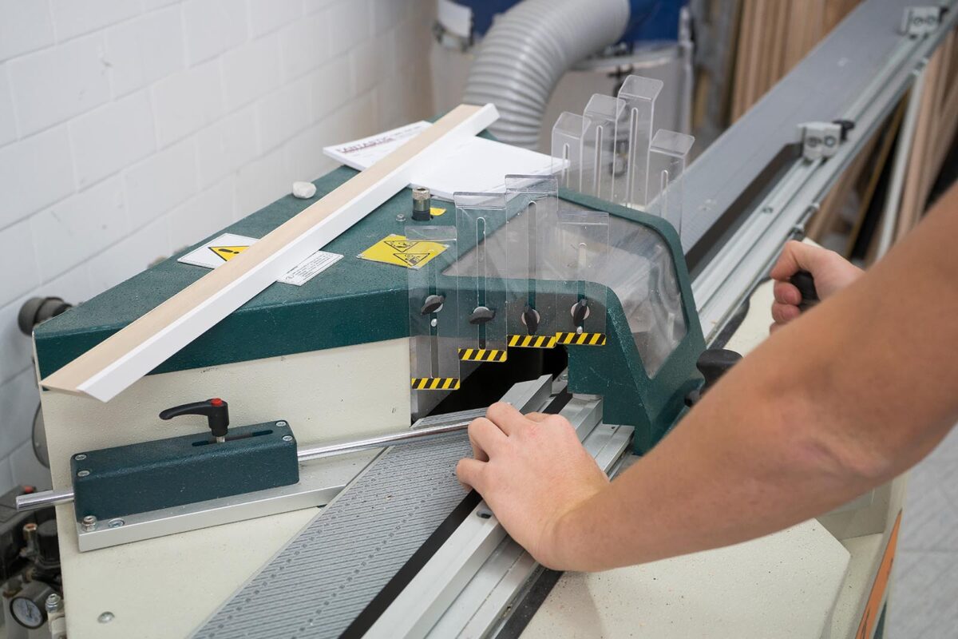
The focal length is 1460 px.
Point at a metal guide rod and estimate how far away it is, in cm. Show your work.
Position in the image: (300, 454)
Opposite edges: (16, 504), (469, 423)
Apparent size = sqrt((469 - 16)^2 + (504 - 423)^2) = 460 px
True size: about 38.2 cm
Distance = focal length * true size / apparent size = 1460 * 38.2 / 460 = 121.2 cm
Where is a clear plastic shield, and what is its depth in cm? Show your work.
Position in the image: (531, 259)
Opposite edges: (531, 176), (531, 346)
Apparent size = 346 - 176 = 170 px
True size: about 14.3 cm
Distance = focal length * true size / apparent size = 1460 * 14.3 / 170 = 122.8 cm
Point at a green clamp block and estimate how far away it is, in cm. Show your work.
Position in the image: (183, 470)
Opposite edges: (73, 489), (294, 452)
Apparent size = sqrt((294 - 73)^2 + (489 - 452)^2) = 224 px
True size: about 17.6 cm
Distance = focal length * true size / apparent size = 1460 * 17.6 / 224 = 114.7 cm
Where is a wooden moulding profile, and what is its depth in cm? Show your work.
Position in the image: (259, 265)
Opposite edges: (67, 392), (492, 109)
Apparent size = sqrt((492 - 67)^2 + (392 - 109)^2) = 511 px
True size: about 41.2 cm
Distance = focal length * true size / apparent size = 1460 * 41.2 / 511 = 117.7 cm
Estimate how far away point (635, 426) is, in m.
1.254
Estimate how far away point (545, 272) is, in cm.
123.0
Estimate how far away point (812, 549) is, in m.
1.178
